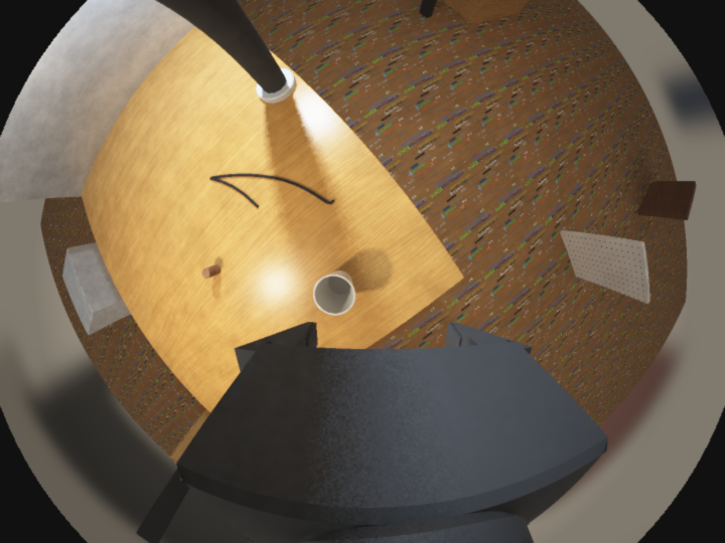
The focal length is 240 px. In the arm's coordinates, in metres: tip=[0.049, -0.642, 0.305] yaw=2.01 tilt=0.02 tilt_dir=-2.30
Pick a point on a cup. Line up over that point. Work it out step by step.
Cup: pixel (334, 293)
Where the gripper would land: (372, 251)
Offset right in the picture ≈ -0.076 m
Offset up in the picture ≈ -0.087 m
Picture right, in the arm's axes = (cos(yaw), sin(yaw)) = (cos(2.01), sin(2.01)) = (-0.425, 0.905)
Picture up, in the arm's axes = (-sin(yaw), cos(yaw)) = (-0.905, -0.425)
Move = offset right × picture right + offset up × picture up = -0.076 × (-0.425, 0.905) + (-0.087) × (-0.905, -0.425) = (0.111, -0.032) m
Goal = tip + move = (0.049, -0.642) + (0.111, -0.032) = (0.160, -0.674) m
Distance to move = √(0.111² + (-0.032)²) = 0.116 m
Lined up to begin with (within 0.02 m)? 0.116 ≥ 0.02, so no
